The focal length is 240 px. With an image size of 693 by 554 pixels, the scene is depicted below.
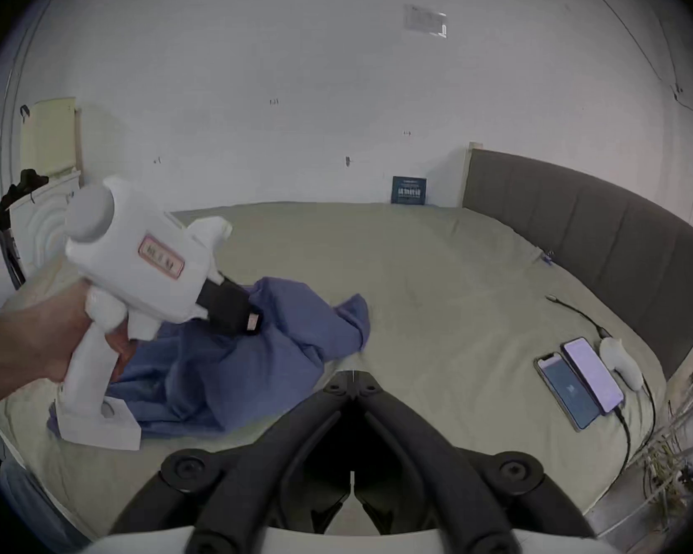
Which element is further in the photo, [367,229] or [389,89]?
[389,89]

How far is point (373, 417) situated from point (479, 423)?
0.24 m

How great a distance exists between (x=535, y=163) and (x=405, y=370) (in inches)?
31.14

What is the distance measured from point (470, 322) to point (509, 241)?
0.43 metres

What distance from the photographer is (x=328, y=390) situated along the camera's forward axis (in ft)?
0.30

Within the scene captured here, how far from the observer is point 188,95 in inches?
28.20

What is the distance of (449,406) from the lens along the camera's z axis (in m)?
0.24

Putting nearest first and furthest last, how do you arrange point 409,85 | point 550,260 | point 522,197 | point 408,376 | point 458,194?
point 408,376 → point 550,260 → point 522,197 → point 409,85 → point 458,194

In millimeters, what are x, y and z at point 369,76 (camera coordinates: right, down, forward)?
(89, -879, 784)

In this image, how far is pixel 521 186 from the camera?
0.64 metres

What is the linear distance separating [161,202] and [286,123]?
77.8cm

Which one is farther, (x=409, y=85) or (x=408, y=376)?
(x=409, y=85)

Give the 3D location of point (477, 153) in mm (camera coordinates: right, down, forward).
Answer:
(602, -572, 881)

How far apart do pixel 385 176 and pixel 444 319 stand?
0.87 metres

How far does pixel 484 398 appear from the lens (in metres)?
0.24

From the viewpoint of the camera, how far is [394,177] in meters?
1.05

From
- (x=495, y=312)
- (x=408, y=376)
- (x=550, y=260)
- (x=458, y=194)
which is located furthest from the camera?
(x=458, y=194)

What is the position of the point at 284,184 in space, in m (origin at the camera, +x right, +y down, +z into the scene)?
(-0.289, -0.425, 1.011)

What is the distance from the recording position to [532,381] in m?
0.25

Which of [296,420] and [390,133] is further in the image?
[390,133]

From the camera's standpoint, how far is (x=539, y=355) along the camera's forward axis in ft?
0.93

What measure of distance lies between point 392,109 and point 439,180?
1.378 ft

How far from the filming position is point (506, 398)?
0.24m
